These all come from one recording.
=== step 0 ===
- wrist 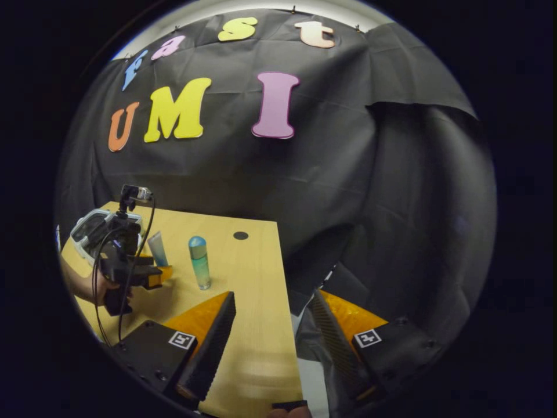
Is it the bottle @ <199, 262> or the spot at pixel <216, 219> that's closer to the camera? the bottle @ <199, 262>
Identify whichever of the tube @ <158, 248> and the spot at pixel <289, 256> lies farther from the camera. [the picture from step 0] the spot at pixel <289, 256>
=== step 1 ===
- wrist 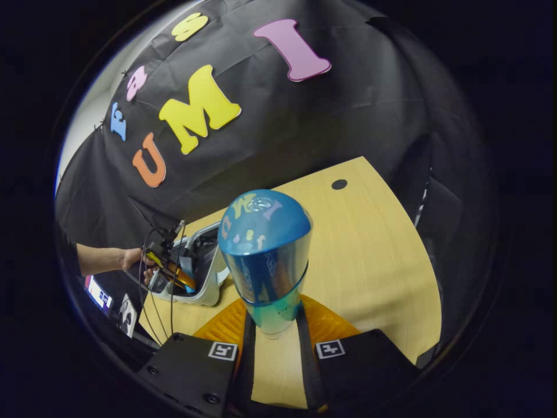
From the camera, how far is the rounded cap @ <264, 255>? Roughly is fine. approximately 6 cm
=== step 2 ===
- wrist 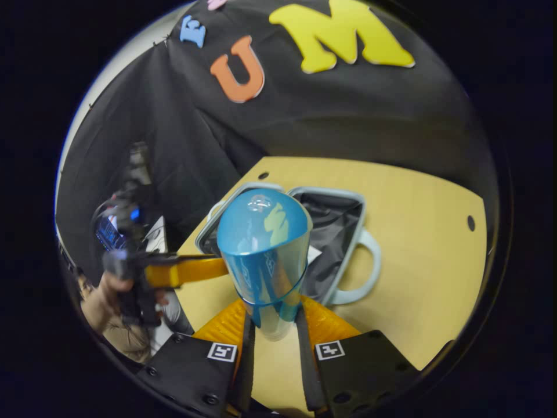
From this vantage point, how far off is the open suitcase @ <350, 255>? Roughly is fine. approximately 32 cm
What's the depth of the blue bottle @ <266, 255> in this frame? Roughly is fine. approximately 6 cm
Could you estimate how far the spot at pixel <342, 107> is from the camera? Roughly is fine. approximately 46 cm
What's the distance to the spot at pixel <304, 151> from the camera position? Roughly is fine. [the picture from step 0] approximately 65 cm
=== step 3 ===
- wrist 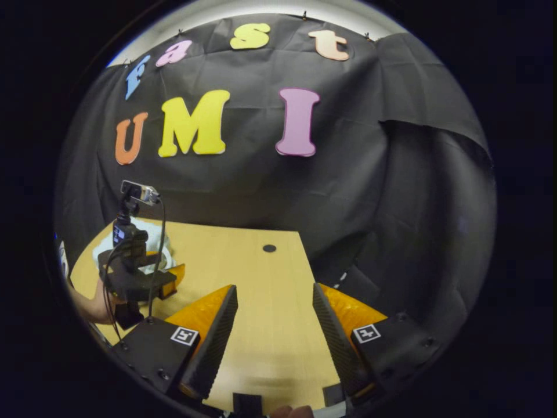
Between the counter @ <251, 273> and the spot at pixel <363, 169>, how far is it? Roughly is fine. approximately 63 cm
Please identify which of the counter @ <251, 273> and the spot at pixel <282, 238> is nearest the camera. the counter @ <251, 273>
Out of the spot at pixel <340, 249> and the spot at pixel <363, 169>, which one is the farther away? the spot at pixel <340, 249>
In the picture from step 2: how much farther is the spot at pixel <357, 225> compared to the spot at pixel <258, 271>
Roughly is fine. approximately 30 cm
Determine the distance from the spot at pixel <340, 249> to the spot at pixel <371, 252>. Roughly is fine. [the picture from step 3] approximately 16 cm
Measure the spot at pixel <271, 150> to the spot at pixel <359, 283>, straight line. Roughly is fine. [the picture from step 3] approximately 86 cm
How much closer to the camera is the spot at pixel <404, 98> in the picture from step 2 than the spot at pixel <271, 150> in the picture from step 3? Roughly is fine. 37 cm
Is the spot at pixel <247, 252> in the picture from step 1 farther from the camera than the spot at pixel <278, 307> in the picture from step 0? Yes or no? no
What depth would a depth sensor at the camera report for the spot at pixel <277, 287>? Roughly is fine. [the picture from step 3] approximately 47 cm
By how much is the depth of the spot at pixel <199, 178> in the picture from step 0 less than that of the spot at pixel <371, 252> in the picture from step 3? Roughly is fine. 12 cm
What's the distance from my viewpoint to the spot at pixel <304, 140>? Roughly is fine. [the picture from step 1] approximately 60 cm
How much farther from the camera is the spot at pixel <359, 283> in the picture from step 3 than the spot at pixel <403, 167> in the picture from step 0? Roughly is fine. 30 cm
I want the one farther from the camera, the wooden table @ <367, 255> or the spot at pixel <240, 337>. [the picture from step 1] the wooden table @ <367, 255>
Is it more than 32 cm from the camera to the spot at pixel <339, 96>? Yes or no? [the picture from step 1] yes
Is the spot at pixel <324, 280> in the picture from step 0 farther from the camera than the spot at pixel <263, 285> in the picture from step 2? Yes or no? yes
